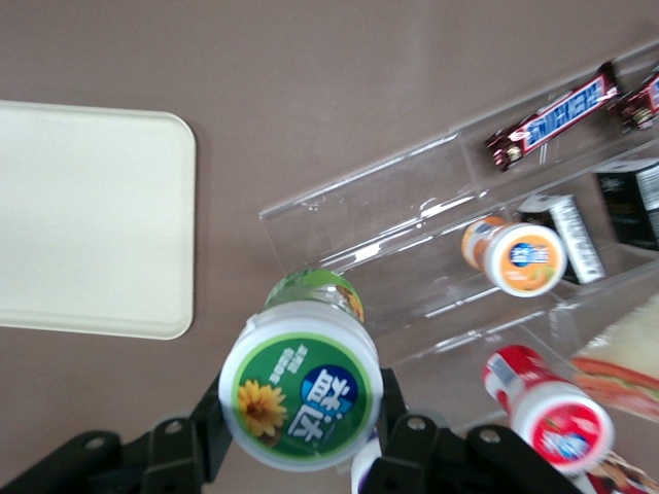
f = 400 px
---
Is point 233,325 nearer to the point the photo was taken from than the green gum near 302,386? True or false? false
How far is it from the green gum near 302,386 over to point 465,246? 27.9 cm
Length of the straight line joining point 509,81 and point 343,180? 21.0 cm
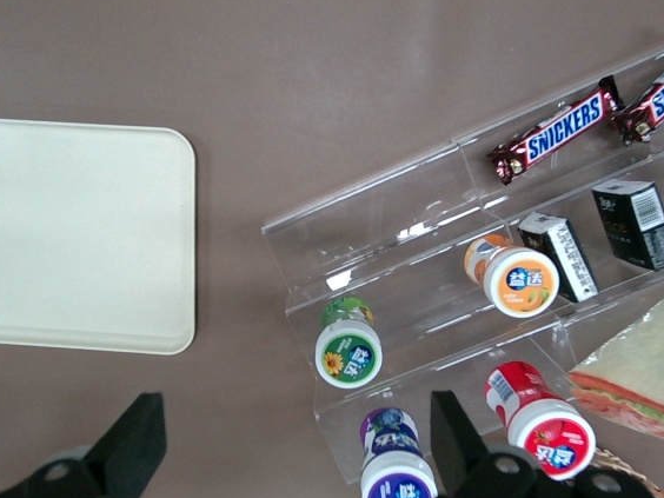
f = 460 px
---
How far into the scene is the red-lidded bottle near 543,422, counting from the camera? 31.3 cm
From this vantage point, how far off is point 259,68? 48.6 cm
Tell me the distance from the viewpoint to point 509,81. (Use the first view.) 42.9 cm
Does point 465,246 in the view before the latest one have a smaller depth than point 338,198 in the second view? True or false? true
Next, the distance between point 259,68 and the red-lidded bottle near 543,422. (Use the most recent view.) 42.3 cm
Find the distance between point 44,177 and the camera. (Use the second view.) 51.3 cm
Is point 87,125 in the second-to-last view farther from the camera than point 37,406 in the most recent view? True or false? false
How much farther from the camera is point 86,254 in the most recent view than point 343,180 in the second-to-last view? 7.8 cm
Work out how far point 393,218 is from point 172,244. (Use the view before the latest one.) 26.2 cm
